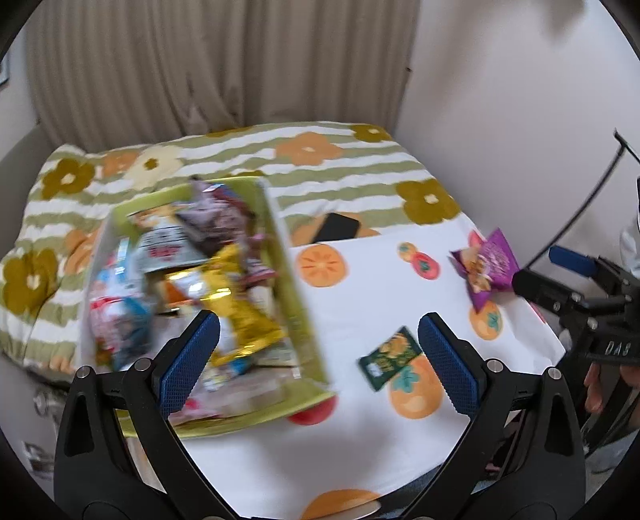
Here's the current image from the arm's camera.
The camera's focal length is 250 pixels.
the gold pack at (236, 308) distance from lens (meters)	0.222
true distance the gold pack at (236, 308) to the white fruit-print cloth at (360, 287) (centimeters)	21.6
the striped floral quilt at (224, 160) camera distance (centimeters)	93.4
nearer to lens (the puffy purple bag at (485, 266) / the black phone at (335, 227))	puffy purple bag
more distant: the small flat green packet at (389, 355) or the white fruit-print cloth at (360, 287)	white fruit-print cloth
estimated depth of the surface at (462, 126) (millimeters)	916
